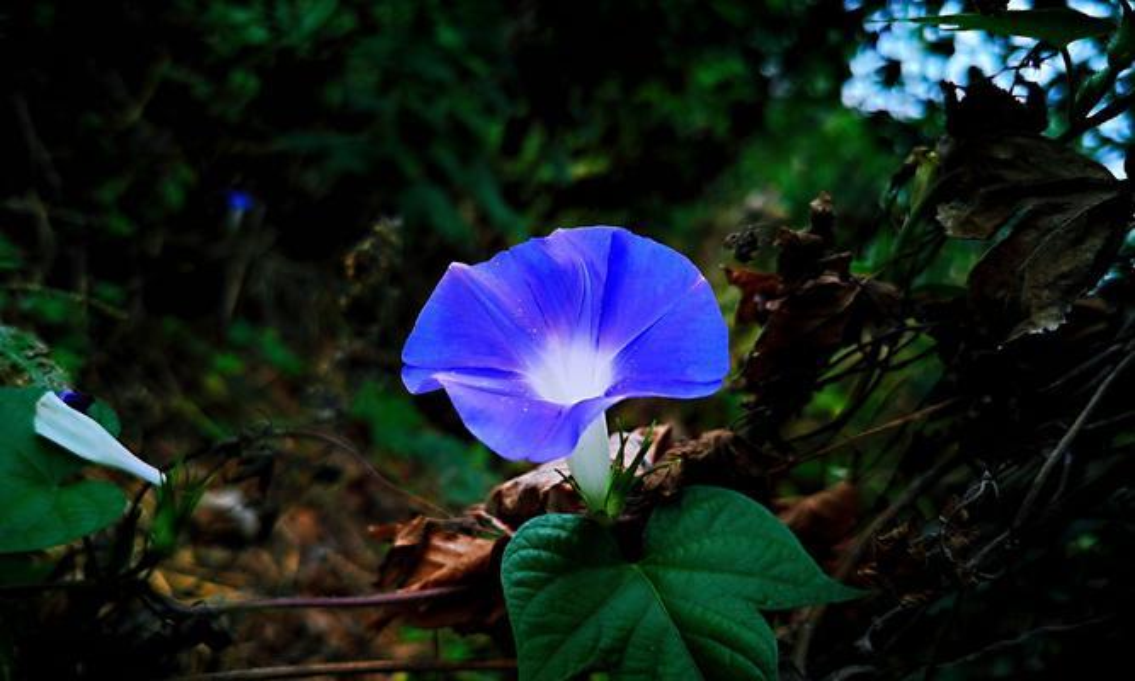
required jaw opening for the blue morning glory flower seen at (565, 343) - 0.058 m.
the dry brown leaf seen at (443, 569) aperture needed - 0.025 m.
